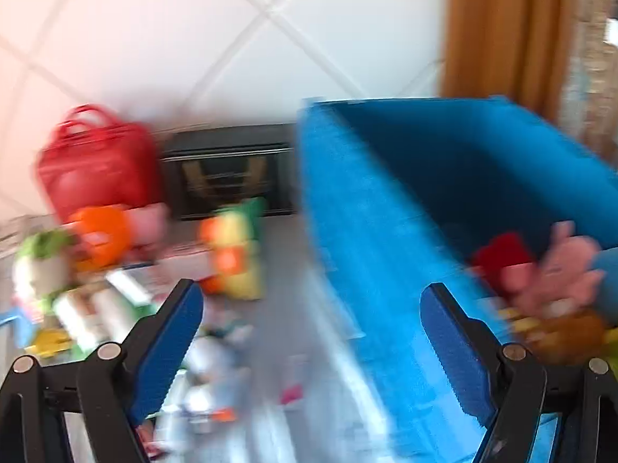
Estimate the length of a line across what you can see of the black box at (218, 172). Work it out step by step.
True size ≈ 27.8 cm
Edges: (162, 176), (292, 168)
Apparent size = √((292 − 162)² + (176 − 168)²) = 130 px
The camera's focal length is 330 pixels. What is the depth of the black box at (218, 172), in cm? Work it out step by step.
Depth = focal length × true size / apparent size = 330 × 27.8 / 130 = 70.6 cm
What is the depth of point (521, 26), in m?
0.642
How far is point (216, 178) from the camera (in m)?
0.667
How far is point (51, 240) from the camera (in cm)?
40.7
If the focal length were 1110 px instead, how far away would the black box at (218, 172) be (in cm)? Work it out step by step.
Depth = focal length × true size / apparent size = 1110 × 27.8 / 130 = 237.4 cm
